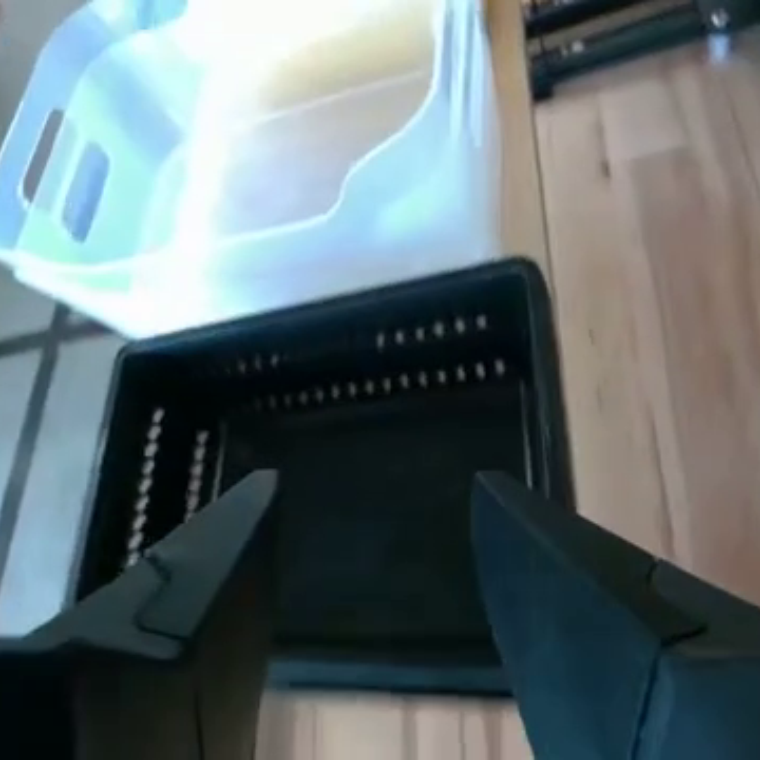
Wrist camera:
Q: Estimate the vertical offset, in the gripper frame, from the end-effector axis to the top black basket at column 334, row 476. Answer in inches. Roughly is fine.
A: The up/down move of the end effector in its own frame that lines it up with the top black basket at column 334, row 476 is 3 inches down.
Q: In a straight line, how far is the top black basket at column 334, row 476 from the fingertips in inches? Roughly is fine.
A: Around 6 inches to the top black basket at column 334, row 476.
